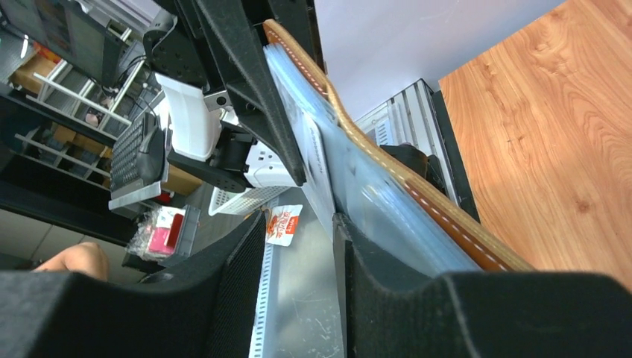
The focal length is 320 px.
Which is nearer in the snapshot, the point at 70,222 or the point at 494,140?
the point at 494,140

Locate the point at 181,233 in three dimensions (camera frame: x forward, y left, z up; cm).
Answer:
(349.4, 143.8, -61.1)

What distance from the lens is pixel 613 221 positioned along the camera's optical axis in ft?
1.14

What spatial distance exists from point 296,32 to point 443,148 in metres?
0.49

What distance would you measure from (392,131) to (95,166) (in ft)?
14.52

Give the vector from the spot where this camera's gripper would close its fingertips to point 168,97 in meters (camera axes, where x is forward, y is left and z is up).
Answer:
(0.199, 0.151, 0.107)

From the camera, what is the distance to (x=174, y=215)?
354.7 cm

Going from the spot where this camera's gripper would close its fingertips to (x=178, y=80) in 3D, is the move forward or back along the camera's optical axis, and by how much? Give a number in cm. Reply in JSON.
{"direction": "forward", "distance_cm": 15.7}

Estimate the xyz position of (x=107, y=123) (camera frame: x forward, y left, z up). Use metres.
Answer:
(3.892, 2.513, 0.657)

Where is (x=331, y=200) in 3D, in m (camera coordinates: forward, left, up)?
(0.126, -0.007, -0.009)

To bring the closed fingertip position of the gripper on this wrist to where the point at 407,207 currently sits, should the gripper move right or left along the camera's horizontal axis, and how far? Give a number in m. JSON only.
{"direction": "right", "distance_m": 0.031}

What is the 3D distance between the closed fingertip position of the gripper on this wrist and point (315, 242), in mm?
560

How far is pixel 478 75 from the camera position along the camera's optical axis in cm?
57.4

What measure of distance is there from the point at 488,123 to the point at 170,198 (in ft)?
15.22

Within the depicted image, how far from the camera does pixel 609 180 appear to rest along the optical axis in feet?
1.20

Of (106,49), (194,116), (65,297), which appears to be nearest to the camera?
(65,297)

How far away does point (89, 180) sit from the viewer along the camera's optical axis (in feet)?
13.15

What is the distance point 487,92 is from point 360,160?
0.55m

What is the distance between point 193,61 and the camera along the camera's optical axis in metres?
0.27

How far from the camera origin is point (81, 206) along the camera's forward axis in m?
3.75

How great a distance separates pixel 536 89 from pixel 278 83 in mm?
504

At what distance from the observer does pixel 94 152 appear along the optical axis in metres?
4.01

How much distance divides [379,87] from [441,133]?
0.18 m

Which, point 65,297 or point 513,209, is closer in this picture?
point 65,297

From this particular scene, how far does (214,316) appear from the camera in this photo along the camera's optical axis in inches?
2.83

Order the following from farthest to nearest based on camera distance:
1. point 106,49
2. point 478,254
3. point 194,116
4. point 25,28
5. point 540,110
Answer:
point 25,28, point 106,49, point 540,110, point 194,116, point 478,254

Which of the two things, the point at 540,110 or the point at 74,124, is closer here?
the point at 540,110
